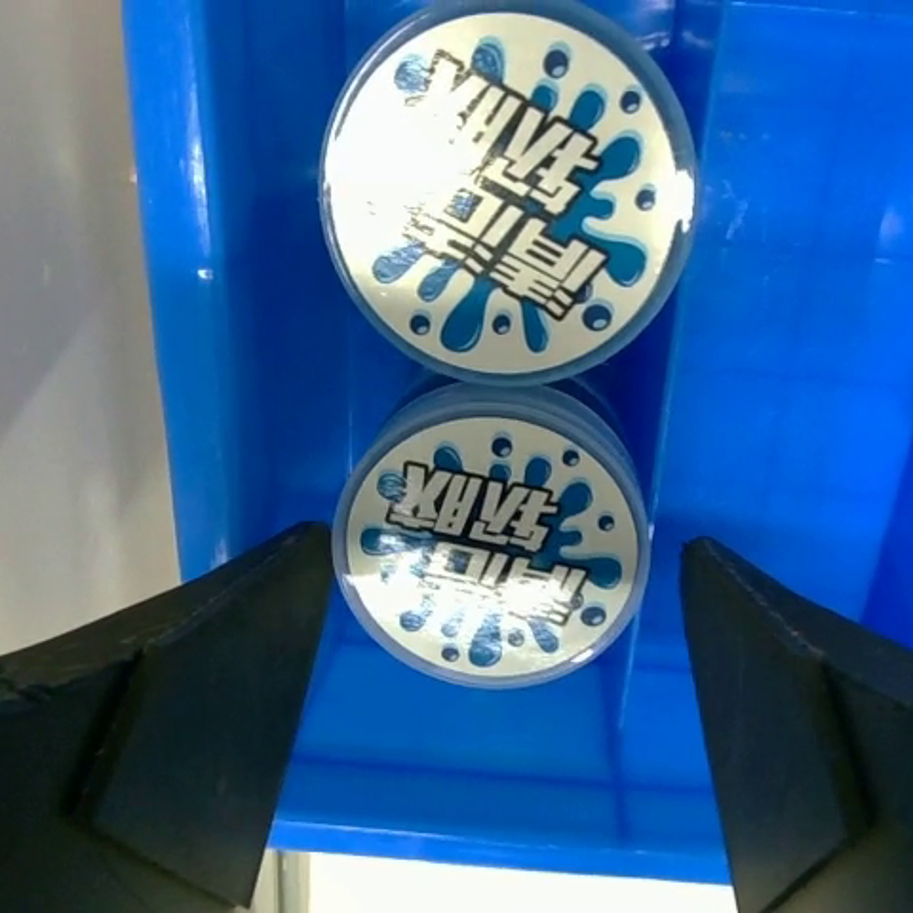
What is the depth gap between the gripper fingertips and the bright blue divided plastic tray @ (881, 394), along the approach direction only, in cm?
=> Approx. 6.6 cm.
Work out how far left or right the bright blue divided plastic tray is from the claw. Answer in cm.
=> Probably 10.3 cm right.
